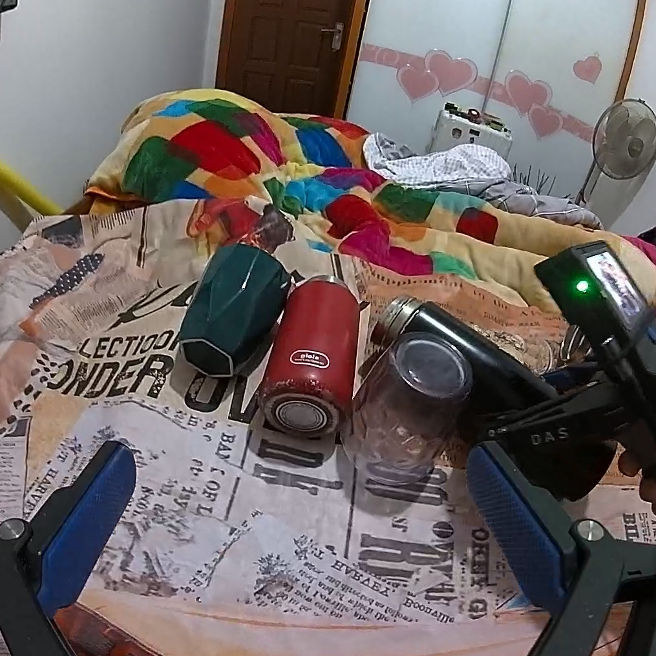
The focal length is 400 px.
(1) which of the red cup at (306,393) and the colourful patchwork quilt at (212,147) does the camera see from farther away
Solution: The colourful patchwork quilt lies farther out.
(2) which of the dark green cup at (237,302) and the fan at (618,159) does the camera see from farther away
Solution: The fan lies farther out.
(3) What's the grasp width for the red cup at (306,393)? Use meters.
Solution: Approximately 0.055 m.
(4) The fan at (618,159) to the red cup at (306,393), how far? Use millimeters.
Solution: Somewhere around 1908 mm.
